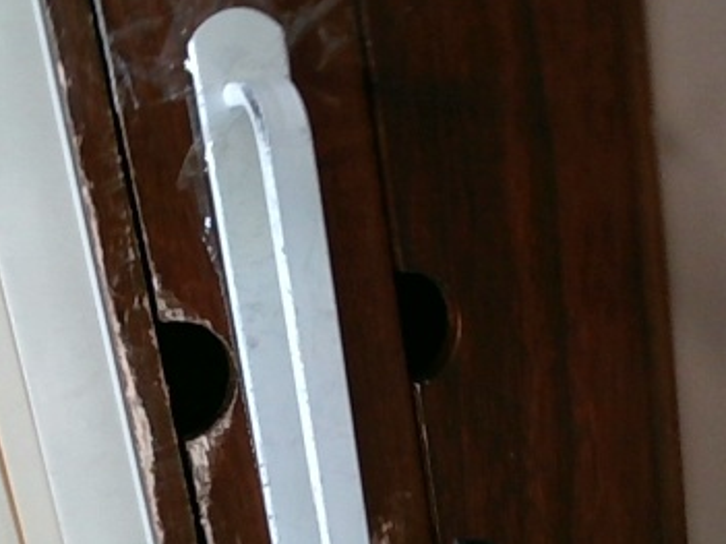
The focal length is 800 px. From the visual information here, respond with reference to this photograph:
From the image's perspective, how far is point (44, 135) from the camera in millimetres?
229

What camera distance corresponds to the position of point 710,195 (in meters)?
0.30

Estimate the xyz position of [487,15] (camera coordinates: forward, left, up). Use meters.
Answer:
(0.277, -0.042, 0.087)

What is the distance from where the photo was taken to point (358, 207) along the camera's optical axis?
0.27 metres

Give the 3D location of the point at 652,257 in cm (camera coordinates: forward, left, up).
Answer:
(32.2, -11.0, 0.6)

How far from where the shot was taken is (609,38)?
300 millimetres

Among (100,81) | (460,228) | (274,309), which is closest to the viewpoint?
(100,81)

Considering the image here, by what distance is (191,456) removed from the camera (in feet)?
0.84

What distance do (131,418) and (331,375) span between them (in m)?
0.07

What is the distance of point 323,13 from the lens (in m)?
0.25

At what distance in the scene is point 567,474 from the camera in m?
0.32

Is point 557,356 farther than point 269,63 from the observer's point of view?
Yes

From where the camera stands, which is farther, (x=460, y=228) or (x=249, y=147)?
(x=460, y=228)

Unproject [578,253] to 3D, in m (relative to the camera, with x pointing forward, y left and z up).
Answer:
(0.307, -0.079, 0.007)

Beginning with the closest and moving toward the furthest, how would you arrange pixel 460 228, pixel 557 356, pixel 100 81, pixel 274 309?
pixel 100 81 → pixel 274 309 → pixel 460 228 → pixel 557 356

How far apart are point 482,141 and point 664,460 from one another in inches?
6.16

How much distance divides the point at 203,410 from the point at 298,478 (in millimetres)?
38

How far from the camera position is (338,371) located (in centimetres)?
24.7

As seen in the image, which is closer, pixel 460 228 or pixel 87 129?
pixel 87 129

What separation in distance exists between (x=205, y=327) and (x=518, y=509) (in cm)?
14.3

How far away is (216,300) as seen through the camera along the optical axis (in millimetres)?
249

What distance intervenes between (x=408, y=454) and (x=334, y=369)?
0.196 ft

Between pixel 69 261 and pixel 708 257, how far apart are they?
22.7 centimetres
